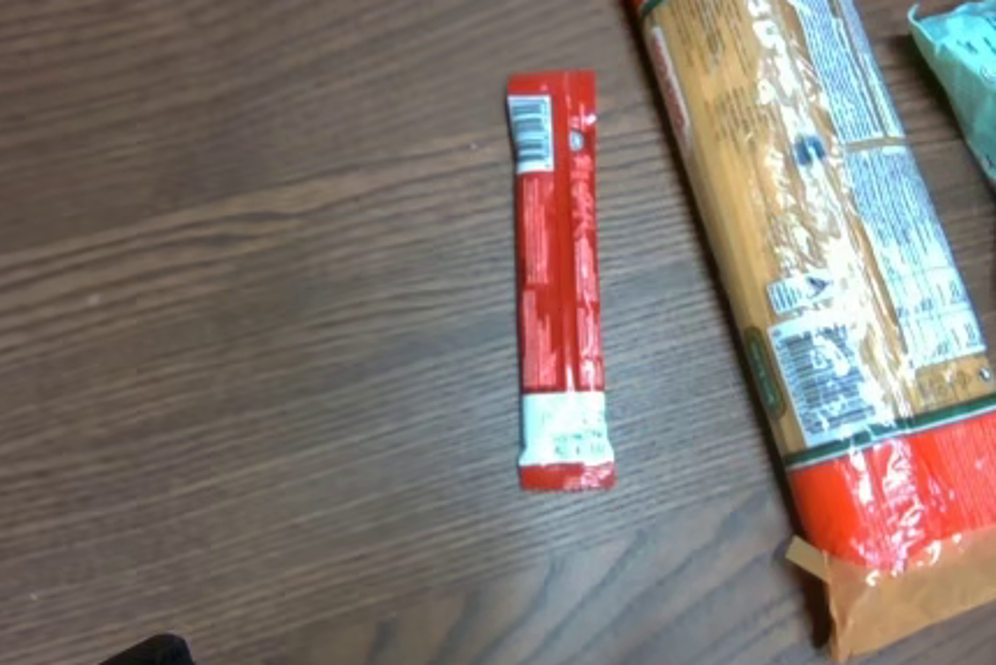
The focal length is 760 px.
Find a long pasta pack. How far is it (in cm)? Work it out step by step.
Position in the image: (929, 541)
Edge pixels: (737, 327), (951, 255)
Apparent size = sqrt((951 - 737)**2 + (327 - 255)**2) = 226 px
True size ~ 7.9 cm
Distance from the camera = focal length * true size / apparent size = 760 * 7.9 / 226 = 26.6 cm
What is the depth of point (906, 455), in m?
0.254
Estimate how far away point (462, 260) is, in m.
0.278
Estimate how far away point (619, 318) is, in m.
0.281
